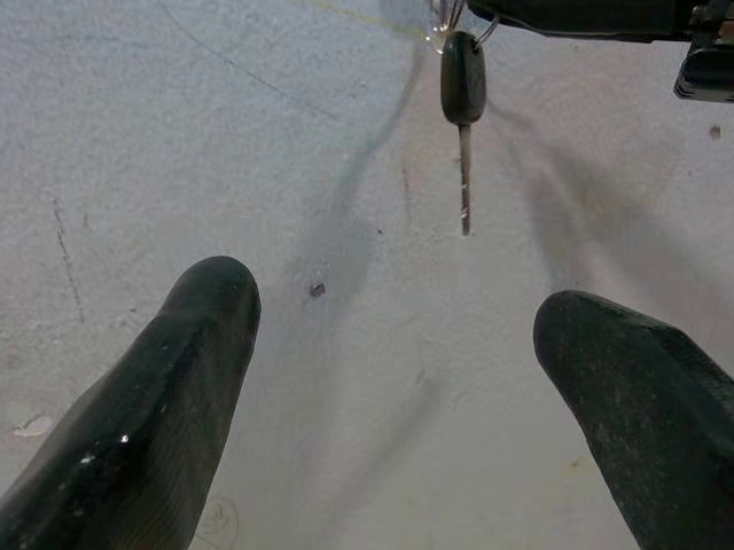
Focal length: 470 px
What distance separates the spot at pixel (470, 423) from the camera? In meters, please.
~0.27 m
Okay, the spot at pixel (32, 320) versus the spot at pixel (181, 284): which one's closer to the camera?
The spot at pixel (181, 284)
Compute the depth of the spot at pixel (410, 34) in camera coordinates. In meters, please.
~0.20 m
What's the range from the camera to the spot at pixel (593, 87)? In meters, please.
~0.22 m
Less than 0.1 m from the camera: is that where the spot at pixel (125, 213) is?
No
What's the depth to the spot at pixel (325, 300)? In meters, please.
~0.23 m
